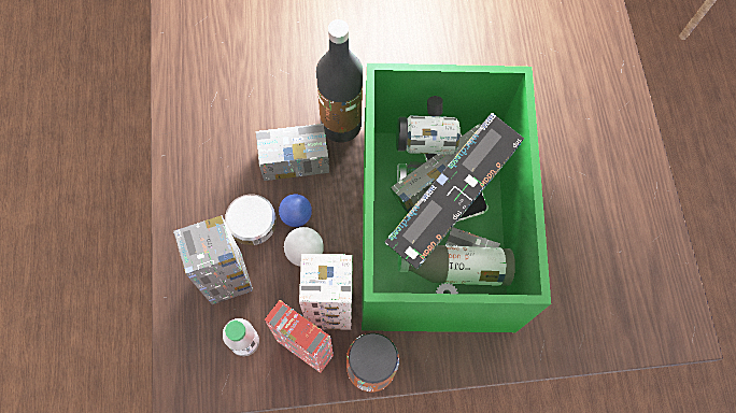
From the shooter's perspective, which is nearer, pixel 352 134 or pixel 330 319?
pixel 330 319

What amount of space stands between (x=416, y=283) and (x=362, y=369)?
214mm

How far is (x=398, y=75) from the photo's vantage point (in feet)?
3.620

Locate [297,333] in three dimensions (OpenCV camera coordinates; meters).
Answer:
(-0.099, 0.179, 0.976)

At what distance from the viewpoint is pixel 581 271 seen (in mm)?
1209

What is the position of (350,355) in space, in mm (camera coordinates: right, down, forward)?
(-27, 223, 1041)

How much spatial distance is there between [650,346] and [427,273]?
16.20 inches

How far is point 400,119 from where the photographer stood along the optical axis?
3.715 feet

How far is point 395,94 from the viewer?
1.157 m

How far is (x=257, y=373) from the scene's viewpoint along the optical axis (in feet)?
3.723

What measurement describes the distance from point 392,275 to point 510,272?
209 millimetres

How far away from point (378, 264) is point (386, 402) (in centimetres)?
95.5

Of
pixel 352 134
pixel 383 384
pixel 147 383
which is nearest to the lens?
pixel 383 384

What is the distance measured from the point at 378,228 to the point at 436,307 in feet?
0.889

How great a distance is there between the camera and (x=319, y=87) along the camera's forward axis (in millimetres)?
1141

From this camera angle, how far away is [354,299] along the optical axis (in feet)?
3.878

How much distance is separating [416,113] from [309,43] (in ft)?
0.945

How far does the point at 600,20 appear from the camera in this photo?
4.570ft

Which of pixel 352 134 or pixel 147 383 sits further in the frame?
pixel 147 383

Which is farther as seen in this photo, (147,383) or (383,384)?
(147,383)

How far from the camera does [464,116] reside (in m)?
1.228

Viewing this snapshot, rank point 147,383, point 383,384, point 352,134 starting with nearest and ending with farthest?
point 383,384 → point 352,134 → point 147,383

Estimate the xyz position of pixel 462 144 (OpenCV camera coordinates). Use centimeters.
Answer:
(15.9, -10.5, 117.7)
